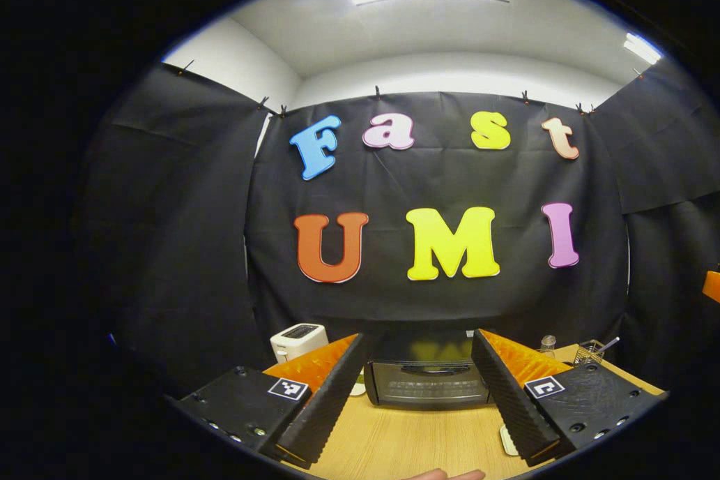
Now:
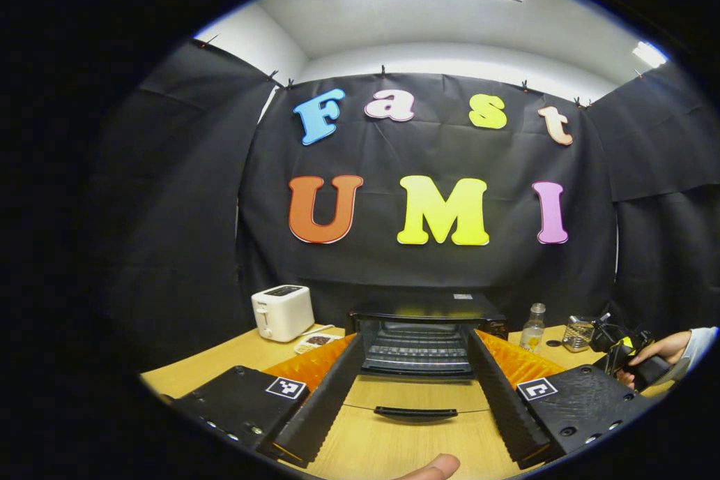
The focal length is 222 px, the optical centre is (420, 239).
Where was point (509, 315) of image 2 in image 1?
[521, 338]
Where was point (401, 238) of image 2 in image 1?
[411, 274]
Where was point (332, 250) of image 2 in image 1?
[343, 289]
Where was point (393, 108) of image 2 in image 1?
[392, 135]
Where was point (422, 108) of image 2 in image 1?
[422, 132]
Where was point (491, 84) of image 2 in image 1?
[491, 99]
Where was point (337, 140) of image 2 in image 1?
[338, 173]
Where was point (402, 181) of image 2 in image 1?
[408, 215]
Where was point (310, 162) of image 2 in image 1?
[313, 198]
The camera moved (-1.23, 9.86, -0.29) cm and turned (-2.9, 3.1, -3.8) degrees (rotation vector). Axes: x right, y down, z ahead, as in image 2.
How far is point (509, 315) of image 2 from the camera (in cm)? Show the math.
Match in image 1: (521, 338)
Lens distortion: too large to triangulate
Estimated depth ≈ 75.1 cm
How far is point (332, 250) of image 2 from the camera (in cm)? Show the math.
Match in image 1: (343, 289)
Lens distortion: too large to triangulate
Estimated depth ≈ 75.1 cm
